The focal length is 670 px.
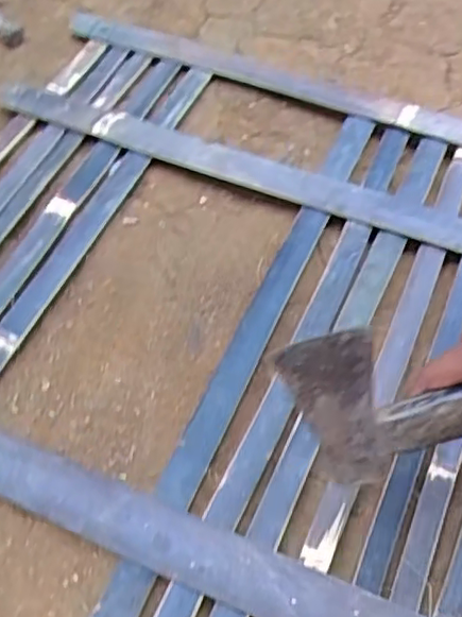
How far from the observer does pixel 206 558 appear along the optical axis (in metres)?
0.512

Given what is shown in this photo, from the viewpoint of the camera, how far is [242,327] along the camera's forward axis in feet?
2.144

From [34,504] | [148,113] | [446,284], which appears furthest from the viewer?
[148,113]

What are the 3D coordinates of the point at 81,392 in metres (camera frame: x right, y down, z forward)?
(-0.142, 0.079, 0.628)

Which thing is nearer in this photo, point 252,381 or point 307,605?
point 307,605

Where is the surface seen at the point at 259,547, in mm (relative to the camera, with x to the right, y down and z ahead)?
(22, 187, 518)

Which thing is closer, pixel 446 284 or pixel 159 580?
pixel 159 580

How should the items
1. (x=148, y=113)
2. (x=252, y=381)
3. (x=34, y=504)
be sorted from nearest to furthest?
(x=34, y=504) → (x=252, y=381) → (x=148, y=113)

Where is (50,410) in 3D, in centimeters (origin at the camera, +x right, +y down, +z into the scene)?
(-16.8, 9.5, 61.8)

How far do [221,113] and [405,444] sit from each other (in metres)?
0.530

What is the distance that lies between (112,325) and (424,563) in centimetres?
35.9

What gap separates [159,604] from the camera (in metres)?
0.508

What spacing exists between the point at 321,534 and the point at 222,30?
0.686 metres

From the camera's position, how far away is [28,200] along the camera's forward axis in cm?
76.1

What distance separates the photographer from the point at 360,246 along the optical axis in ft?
2.297

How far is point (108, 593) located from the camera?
0.512 m

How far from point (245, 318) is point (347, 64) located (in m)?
0.435

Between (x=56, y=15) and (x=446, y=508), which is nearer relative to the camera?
(x=446, y=508)

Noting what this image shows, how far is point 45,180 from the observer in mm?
778

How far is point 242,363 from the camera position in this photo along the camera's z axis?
0.630 metres

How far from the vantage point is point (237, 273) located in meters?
0.702

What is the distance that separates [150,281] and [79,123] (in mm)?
234

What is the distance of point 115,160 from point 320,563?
496mm
